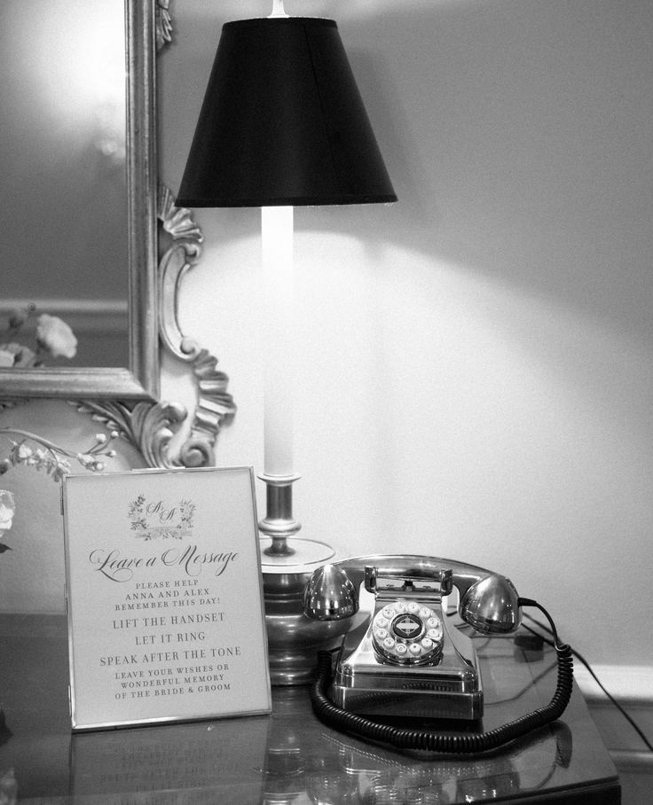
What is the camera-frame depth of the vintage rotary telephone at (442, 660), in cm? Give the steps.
Edge pixels: (314, 679), (574, 677)
True span across the view ≈ 31.2 cm
Span in the image = √((574 − 314)² + (679 − 677)²) = 260 px
Focal length ≈ 930 px
Depth = focal length × true span ÷ span in the image = 930 × 31.2 ÷ 260 = 111.6 cm
